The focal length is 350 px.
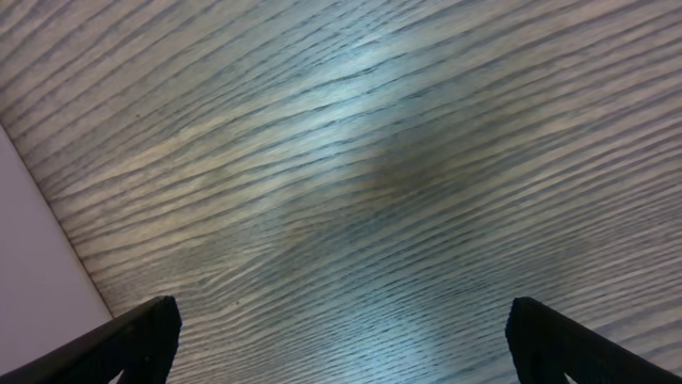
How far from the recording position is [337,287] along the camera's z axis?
0.174 meters

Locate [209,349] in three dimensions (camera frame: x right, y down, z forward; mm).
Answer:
(-71, 87, 189)

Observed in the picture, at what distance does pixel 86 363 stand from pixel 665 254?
212 millimetres

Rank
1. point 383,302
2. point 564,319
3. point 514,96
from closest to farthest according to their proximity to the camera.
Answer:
point 564,319 < point 514,96 < point 383,302

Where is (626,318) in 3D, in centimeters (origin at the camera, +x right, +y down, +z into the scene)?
(13.5, 6.0, 16.0)

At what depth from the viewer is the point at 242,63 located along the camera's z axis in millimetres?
160

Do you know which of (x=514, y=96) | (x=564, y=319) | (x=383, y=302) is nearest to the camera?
(x=564, y=319)

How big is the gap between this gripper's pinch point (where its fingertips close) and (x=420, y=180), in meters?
0.085

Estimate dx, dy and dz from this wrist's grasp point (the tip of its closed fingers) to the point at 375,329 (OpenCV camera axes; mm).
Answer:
(19, 35, 81)

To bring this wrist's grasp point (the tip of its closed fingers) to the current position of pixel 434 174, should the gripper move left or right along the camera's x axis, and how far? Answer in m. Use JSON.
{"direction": "right", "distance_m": 0.044}

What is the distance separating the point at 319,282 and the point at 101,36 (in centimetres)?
16.0

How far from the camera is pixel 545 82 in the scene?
147 millimetres

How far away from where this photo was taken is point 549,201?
0.155m

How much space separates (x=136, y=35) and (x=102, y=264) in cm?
12.1

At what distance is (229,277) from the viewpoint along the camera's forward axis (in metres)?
0.180

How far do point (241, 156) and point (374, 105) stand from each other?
68 mm

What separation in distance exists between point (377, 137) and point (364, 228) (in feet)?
0.144

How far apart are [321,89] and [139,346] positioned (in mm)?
121

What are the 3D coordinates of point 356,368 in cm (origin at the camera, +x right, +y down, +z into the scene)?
(1.0, 9.3, 18.0)

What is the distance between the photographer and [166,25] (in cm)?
16.2

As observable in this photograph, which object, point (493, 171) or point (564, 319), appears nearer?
point (564, 319)

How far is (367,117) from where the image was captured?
0.158 metres

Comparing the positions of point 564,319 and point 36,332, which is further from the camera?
point 36,332

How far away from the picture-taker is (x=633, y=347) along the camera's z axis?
16.2cm

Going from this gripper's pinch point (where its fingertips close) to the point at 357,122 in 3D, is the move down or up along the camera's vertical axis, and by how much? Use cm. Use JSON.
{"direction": "up", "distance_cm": 6.6}

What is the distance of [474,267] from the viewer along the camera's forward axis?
16.4 cm
